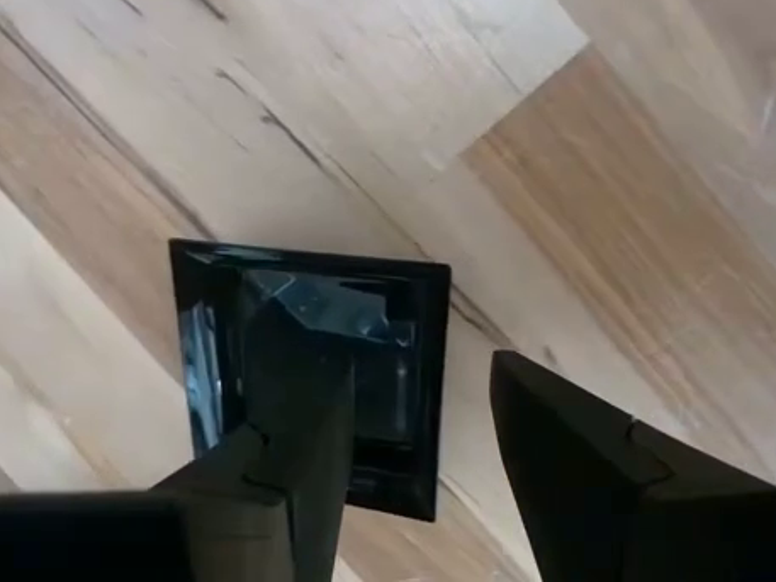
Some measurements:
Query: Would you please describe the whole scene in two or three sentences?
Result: The camera looks down at a wood-patterned surface with light and brown planks running diagonally. A shiny black square dish rests on it, left of centre, with reflections on its surface. Two dark gripper fingers reach in from the bottom of the view, one of them overlapping the dish.
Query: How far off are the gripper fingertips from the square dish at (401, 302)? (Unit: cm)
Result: 2.2 cm
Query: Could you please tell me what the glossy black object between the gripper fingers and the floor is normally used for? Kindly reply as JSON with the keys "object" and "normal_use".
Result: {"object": "black dish or tray", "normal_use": "holding or serving food or small items"}
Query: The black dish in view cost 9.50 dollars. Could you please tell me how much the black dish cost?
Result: The black dish cost 9.50 dollars.
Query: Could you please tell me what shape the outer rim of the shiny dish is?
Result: The rim of the dish is roughly square.
